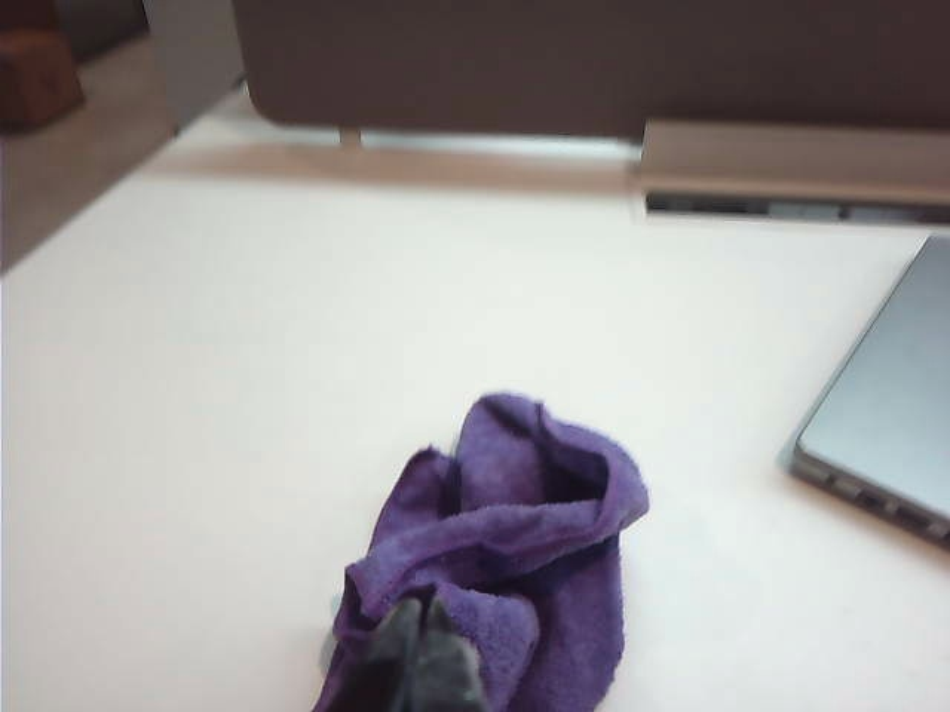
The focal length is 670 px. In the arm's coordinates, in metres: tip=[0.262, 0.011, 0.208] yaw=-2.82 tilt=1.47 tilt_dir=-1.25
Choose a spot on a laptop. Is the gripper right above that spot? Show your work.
Laptop: pixel (889, 414)
Going straight down, the gripper lands: below the picture
Offset right in the picture ≈ 0.235 m
Offset up in the picture ≈ 0.242 m
Picture right, in the arm's axes = (cos(yaw), sin(yaw)) = (cos(-2.82), sin(-2.82)) = (-0.949, -0.316)
Picture up, in the arm's axes = (-sin(yaw), cos(yaw)) = (0.316, -0.949)
Move = offset right × picture right + offset up × picture up = 0.235 × (-0.949, -0.316) + 0.242 × (0.316, -0.949) = (-0.147, -0.304) m
Target = tip + move = (0.262, 0.011) + (-0.147, -0.304) = (0.115, -0.293) m
Distance to move = √((-0.147)² + (-0.304)²) = 0.338 m
Lined up (within 0.02 m)? 0.338 ≥ 0.02, so no
